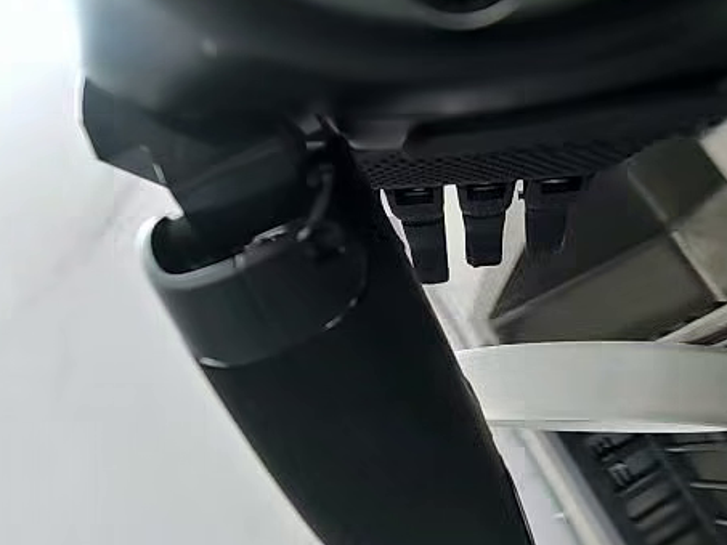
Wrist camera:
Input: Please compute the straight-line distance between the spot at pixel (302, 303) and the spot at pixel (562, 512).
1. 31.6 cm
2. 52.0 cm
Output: 2
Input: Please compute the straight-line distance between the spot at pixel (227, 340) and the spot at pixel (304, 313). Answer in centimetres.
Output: 1.1 cm
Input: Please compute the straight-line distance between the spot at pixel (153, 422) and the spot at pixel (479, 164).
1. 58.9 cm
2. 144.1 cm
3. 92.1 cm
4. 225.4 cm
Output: 1
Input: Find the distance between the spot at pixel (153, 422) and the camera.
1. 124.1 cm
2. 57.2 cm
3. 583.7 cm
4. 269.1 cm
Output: 2
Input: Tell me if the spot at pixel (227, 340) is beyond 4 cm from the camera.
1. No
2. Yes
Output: 2
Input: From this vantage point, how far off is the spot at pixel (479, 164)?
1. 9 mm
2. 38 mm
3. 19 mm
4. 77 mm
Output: 4
